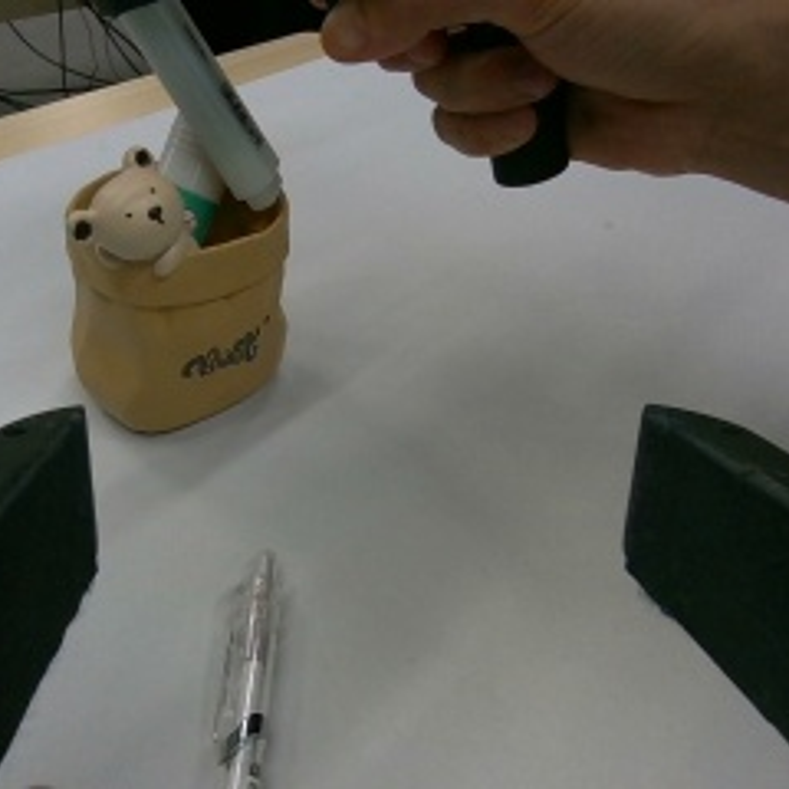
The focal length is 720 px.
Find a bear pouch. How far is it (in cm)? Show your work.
Position in the image: (179, 323)
Opposite edges: (73, 319), (280, 312)
Apparent span = sqrt((280 - 73)^2 + (319 - 312)^2) = 207 px
Real span: about 7.6 cm
Depth = focal length * real span / apparent span = 720 * 7.6 / 207 = 26.4 cm
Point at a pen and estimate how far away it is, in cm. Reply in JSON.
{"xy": [248, 675], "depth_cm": 20.4}
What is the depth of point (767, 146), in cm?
20.2
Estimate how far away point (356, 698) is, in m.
0.207
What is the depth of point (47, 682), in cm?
20.3
